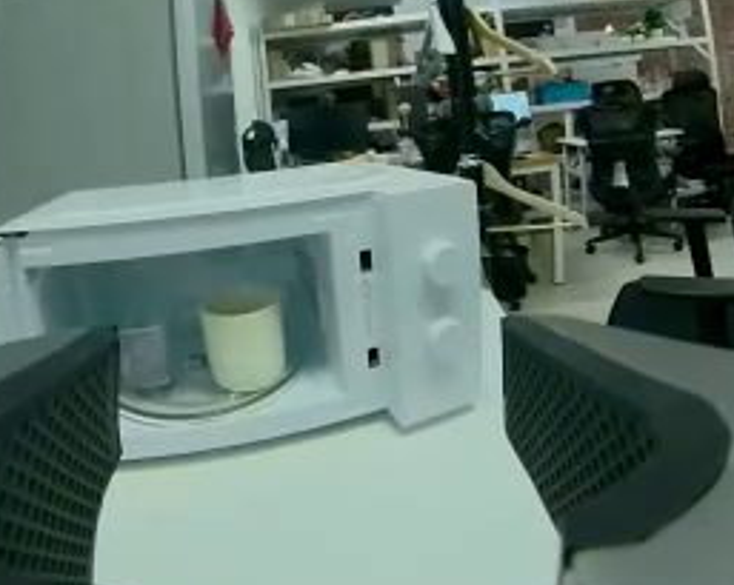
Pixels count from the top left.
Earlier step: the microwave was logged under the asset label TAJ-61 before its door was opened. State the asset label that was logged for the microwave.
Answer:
The microwave was logged under the asset label TAJ-61.
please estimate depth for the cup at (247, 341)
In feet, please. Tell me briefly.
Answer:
The cup at (247, 341) sits 1.4 feet from the camera.
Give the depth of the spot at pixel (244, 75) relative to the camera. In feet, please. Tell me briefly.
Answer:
The depth at the spot at pixel (244, 75) is 9.4 feet.
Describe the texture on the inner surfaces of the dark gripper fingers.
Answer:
They are covered in a grid-like mesh of small recessed cells.
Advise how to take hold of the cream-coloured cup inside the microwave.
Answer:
Reach in through the open front, grip the cup gently around its sides and keep it upright as you lift it out.
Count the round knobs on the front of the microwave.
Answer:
There are two round knobs.
